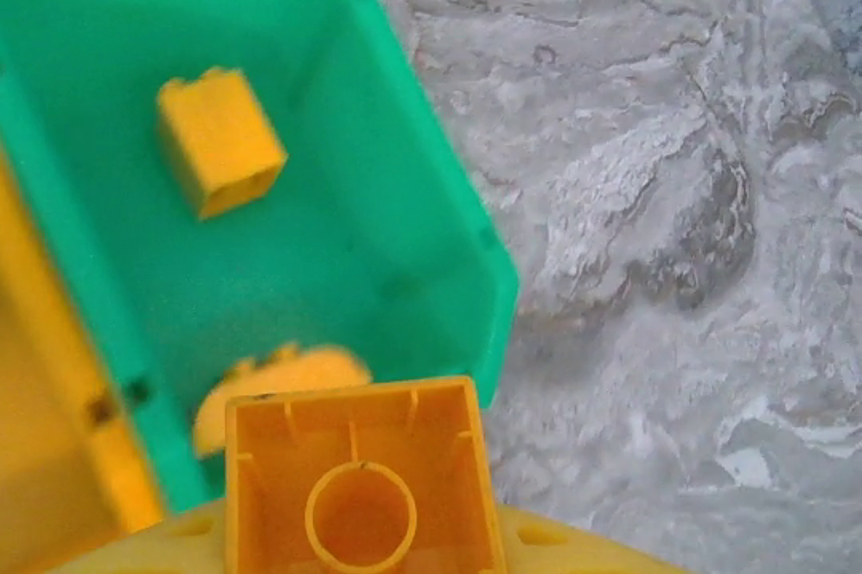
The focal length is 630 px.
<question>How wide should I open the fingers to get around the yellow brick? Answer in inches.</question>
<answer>Around 1.5 inches, I'd say.</answer>
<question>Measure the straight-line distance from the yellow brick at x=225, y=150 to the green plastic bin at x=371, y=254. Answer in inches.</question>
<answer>Looks like 2.7 inches.</answer>
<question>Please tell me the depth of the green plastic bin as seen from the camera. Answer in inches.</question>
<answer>It's 9.9 inches away.</answer>
